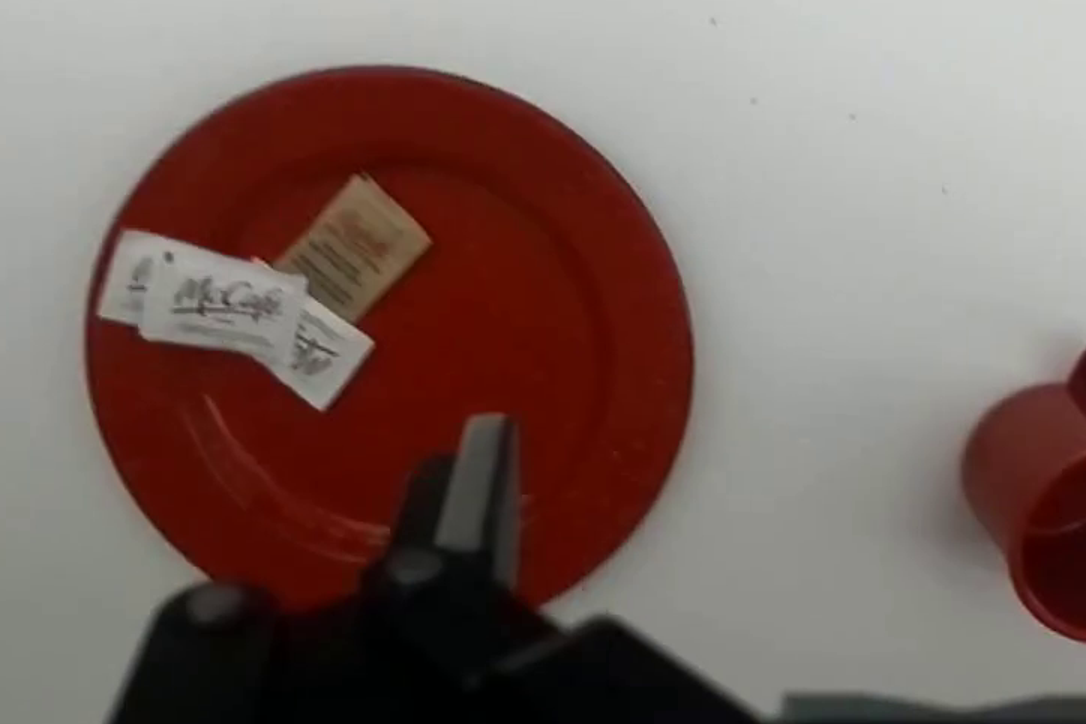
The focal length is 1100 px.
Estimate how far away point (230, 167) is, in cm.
45.0
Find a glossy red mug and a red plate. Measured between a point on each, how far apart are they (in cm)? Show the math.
Glossy red mug: at (1049, 441), depth ≈ 45.2 cm
Red plate: at (528, 326), depth ≈ 48.4 cm
Offset across the image ≈ 22.1 cm
Depth offset = 48.4 − 45.2 = 3.2 cm
Straight-line distance = √(offset across the image² + depth offset²) = √(22.1² + 3.2²) = 22.3 cm
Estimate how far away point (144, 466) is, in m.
0.491
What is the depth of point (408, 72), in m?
0.437
